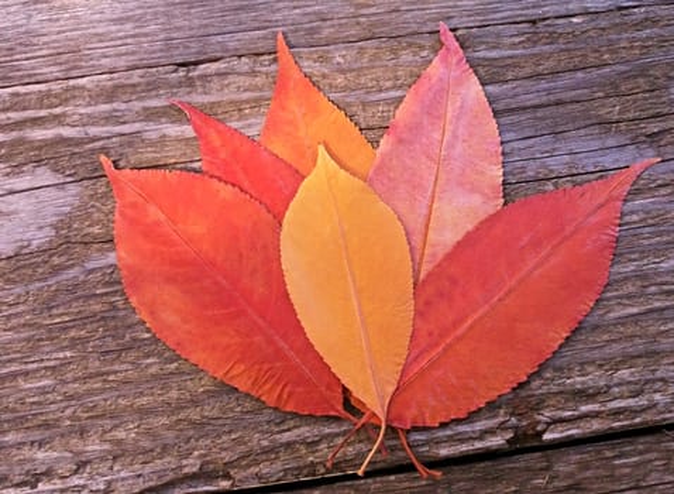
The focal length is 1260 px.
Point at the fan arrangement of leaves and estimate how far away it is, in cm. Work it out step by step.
Location: (364, 254)
Endpoints: (119, 246), (609, 263)
Size in the image = sqrt((609 - 119)**2 + (263 - 246)**2) = 490 px
True size ~ 12.3 cm
Distance = focal length * true size / size in the image = 1260 * 12.3 / 490 = 31.6 cm
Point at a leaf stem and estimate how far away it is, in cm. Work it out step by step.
Location: (348, 438)
Endpoints: (326, 465), (371, 411)
Size in the image = sqrt((371 - 326)**2 + (465 - 411)**2) = 70 px
True size ~ 1.7 cm
Distance = focal length * true size / size in the image = 1260 * 1.7 / 70 = 30.6 cm
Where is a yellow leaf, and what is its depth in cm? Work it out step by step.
Location: (348, 280)
Endpoints: (320, 147), (365, 463)
Size in the image = sqrt((365 - 320)**2 + (463 - 147)**2) = 319 px
True size ~ 7.8 cm
Distance = focal length * true size / size in the image = 1260 * 7.8 / 319 = 30.8 cm
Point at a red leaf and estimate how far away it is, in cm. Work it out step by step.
Location: (508, 298)
Endpoints: (395, 425), (652, 160)
Size in the image = sqrt((652 - 395)**2 + (425 - 160)**2) = 369 px
True size ~ 9.2 cm
Distance = focal length * true size / size in the image = 1260 * 9.2 / 369 = 31.4 cm
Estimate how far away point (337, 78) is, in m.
0.35
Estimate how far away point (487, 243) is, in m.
0.32
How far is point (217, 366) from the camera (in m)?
0.31
